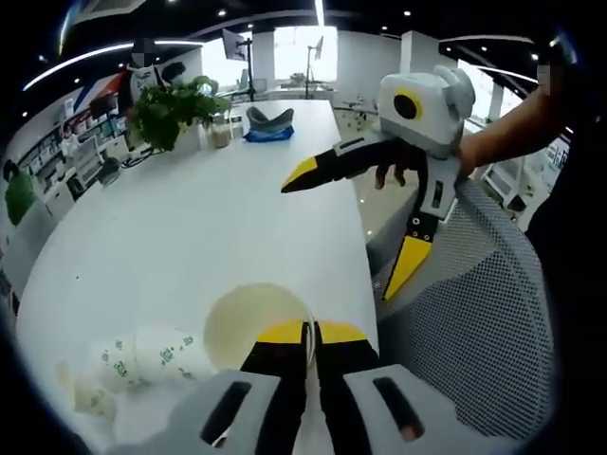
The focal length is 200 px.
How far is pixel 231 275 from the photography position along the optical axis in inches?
10.19

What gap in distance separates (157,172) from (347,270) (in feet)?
2.15

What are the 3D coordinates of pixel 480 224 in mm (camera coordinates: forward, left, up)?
(153, -181, 3)

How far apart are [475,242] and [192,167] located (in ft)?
2.21

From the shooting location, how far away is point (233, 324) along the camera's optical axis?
0.12m

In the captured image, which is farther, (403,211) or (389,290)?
(403,211)

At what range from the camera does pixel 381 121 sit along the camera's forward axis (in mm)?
170

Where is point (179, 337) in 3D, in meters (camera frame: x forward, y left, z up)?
(0.137, 0.119, -0.103)

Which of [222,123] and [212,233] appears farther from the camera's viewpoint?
[222,123]

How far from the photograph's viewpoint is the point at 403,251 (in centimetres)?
13.3

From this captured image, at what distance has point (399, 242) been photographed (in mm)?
253

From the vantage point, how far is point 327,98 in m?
2.72

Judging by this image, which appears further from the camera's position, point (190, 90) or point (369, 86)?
point (369, 86)

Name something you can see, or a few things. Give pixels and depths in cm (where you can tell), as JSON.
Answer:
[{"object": "grey mesh chair", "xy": [469, 321]}, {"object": "potted plant", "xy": [171, 113], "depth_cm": 43.7}, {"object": "table", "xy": [219, 218], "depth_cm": 34.5}, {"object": "white paper cup", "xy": [248, 321], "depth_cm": 12.4}]

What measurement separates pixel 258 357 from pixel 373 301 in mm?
195

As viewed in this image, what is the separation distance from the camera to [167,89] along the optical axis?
0.43 m

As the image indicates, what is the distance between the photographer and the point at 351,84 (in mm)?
3765

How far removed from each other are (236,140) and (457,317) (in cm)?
79.6
